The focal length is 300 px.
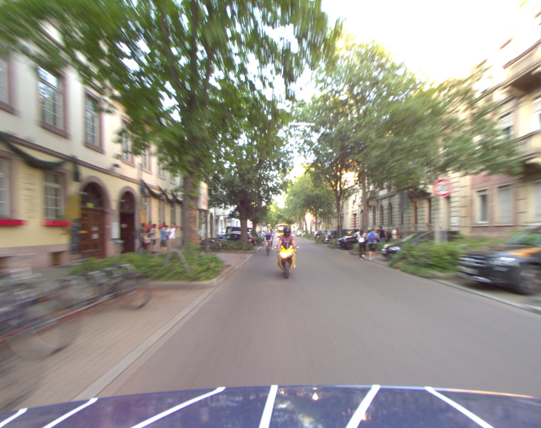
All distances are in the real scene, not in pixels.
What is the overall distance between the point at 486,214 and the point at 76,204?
70.6ft

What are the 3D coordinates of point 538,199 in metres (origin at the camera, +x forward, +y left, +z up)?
(12.93, -11.64, 0.58)

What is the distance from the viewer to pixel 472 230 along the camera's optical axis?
17.4 meters

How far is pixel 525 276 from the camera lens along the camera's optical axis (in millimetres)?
6520

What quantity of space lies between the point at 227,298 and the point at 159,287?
2061 mm

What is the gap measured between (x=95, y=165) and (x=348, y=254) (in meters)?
15.3

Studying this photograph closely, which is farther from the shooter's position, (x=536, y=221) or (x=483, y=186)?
(x=483, y=186)

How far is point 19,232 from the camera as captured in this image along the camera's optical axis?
9.91 m

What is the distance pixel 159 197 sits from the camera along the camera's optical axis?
20832 millimetres

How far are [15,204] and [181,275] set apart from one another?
6190 millimetres

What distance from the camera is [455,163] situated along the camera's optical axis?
381 inches

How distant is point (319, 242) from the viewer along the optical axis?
1427 inches

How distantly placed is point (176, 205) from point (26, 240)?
1480 cm

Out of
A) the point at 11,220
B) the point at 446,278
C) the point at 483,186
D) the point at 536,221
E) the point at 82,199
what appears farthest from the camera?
the point at 483,186

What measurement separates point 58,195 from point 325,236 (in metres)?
28.6

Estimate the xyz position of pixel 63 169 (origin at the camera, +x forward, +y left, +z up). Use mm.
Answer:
(12065, 8114, 1705)

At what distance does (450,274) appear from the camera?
924 centimetres

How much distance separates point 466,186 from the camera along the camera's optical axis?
703 inches

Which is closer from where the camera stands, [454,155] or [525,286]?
[525,286]

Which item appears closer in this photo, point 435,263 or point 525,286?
point 525,286

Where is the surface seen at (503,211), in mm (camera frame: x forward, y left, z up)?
(15195, -11911, 107)

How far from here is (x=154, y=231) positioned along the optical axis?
17.7 meters

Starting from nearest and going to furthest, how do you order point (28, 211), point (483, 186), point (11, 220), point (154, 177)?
point (11, 220) → point (28, 211) → point (483, 186) → point (154, 177)
